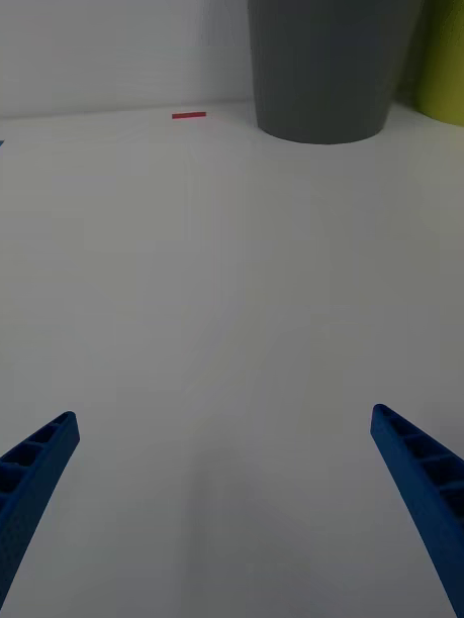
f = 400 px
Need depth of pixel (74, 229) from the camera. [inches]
That's 12.9 inches.
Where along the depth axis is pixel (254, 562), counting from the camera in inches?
I'd say 5.9 inches.
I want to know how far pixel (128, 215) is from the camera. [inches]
13.4 inches.
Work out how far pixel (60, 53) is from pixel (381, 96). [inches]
~15.7 inches
